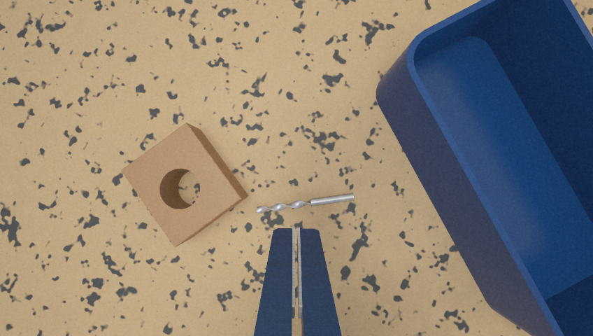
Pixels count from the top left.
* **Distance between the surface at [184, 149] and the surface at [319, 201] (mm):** 98
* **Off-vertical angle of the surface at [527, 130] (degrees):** 90
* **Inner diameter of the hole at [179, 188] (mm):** 27
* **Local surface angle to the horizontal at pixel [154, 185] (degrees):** 0
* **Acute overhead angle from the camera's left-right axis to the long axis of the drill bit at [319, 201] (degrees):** 8
